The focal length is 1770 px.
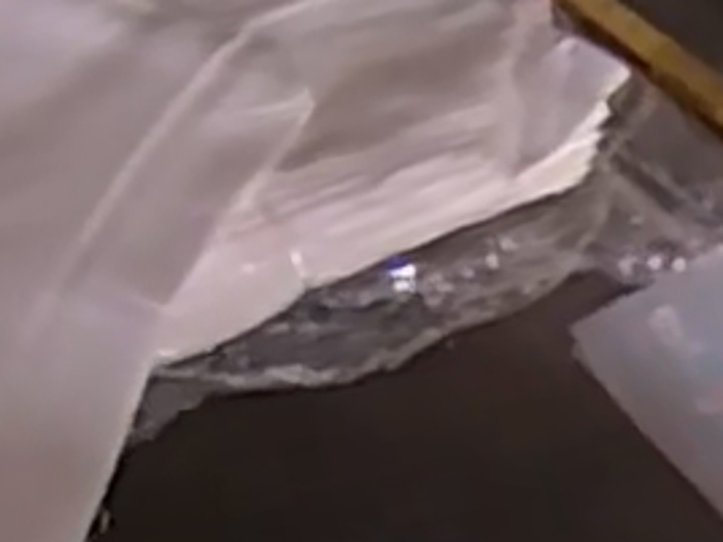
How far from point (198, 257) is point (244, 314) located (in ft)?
0.13

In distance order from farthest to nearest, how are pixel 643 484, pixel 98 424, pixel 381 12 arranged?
pixel 381 12, pixel 643 484, pixel 98 424

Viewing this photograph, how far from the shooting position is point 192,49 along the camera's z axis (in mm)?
1046

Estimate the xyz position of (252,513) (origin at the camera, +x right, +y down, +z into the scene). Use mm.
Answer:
(-56, 125, 904)

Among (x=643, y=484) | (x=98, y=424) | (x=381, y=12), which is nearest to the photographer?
(x=98, y=424)

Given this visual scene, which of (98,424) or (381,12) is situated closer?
(98,424)

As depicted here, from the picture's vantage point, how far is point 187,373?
91.7cm

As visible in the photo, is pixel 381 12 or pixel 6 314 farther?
pixel 381 12

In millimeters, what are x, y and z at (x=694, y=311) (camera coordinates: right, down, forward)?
(187, 24, 1020)

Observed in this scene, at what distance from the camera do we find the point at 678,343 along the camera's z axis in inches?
40.01

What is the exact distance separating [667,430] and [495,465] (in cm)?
9.9

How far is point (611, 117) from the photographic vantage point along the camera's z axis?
3.405ft

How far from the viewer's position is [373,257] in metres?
0.98

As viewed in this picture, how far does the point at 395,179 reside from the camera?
0.99 metres

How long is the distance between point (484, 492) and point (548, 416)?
6.2 centimetres

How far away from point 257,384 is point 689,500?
235 mm

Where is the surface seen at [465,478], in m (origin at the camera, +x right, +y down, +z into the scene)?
(0.055, 0.110, 0.942)

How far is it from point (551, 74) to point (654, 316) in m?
0.15

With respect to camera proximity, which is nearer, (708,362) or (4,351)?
(4,351)

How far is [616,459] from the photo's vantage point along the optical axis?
0.96 meters

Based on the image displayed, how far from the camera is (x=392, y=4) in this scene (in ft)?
3.68

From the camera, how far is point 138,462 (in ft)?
2.96

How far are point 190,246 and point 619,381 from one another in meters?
0.25
